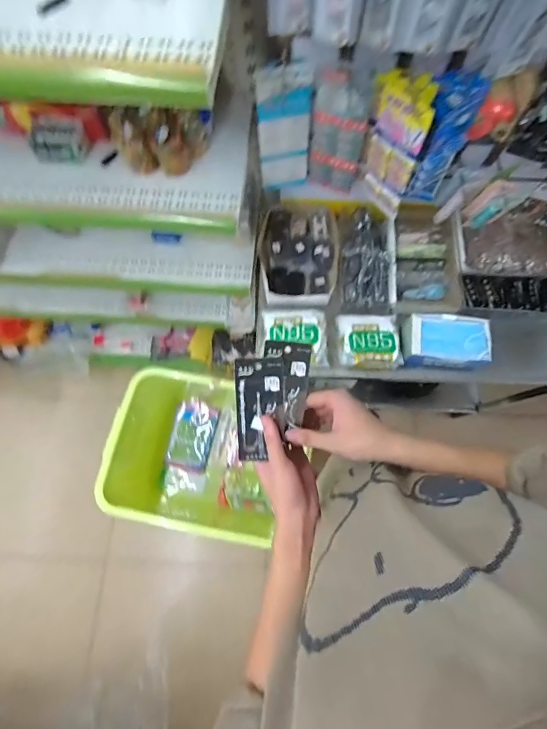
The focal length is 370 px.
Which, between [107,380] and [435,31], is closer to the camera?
[435,31]

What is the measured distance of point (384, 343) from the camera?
33.15 inches

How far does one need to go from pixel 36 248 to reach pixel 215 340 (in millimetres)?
674

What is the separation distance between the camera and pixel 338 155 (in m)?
0.715

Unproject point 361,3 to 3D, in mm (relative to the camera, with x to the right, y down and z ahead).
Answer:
(113, -464, 426)

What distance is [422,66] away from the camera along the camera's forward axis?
23.07 inches

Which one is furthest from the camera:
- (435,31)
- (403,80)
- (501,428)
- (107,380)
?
(107,380)

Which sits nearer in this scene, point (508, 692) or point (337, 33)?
point (508, 692)

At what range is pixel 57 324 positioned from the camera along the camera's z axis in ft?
5.248

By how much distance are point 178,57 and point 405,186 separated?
0.476m

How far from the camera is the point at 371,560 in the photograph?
0.353 meters

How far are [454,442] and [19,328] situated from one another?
184.6 cm

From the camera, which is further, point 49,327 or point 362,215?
point 49,327

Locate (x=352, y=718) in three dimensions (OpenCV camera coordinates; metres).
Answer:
(0.051, 0.220, 0.259)

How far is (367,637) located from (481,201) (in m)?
0.850

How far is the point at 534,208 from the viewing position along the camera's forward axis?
852 millimetres

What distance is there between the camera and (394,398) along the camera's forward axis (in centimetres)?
156.7

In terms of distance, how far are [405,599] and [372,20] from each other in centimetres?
66.3

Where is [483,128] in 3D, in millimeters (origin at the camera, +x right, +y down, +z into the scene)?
(411, -463, 663)

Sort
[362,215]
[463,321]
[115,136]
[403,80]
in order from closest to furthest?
1. [403,80]
2. [115,136]
3. [463,321]
4. [362,215]

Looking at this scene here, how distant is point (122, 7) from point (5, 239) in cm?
72.8

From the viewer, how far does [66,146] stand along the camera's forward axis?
71.4 cm

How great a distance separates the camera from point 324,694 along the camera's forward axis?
0.288 m
